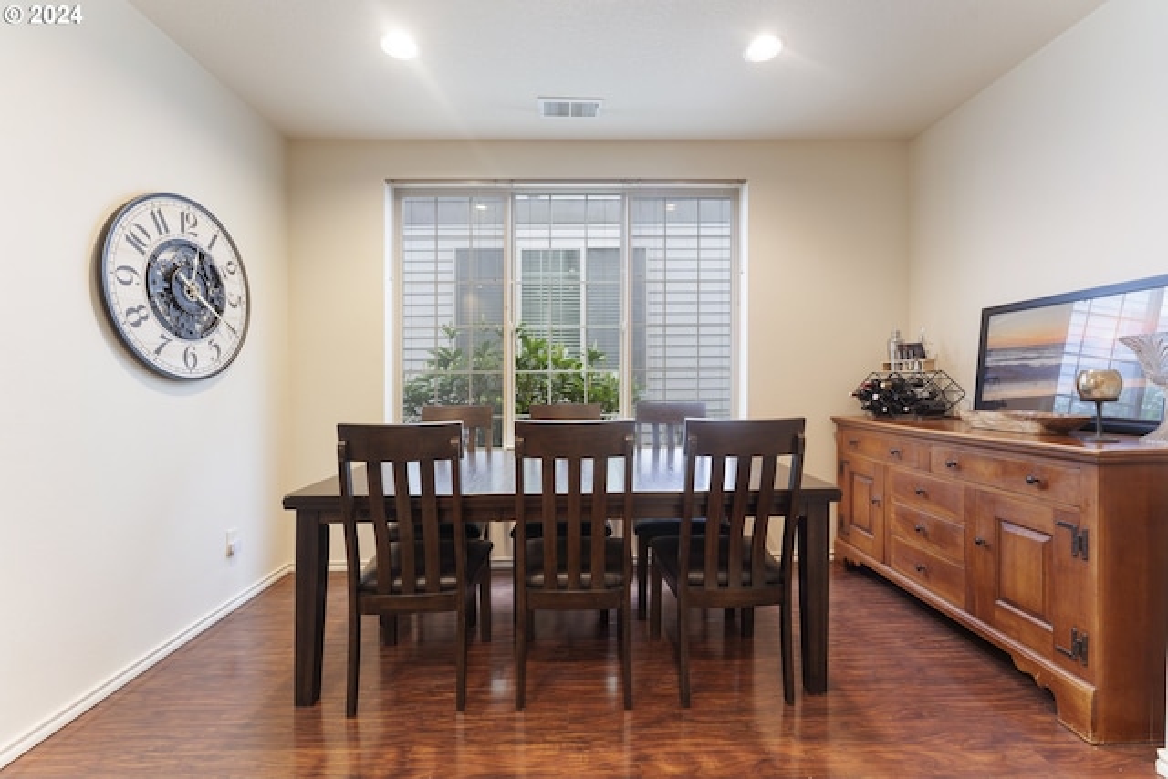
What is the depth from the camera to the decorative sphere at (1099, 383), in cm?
180.7
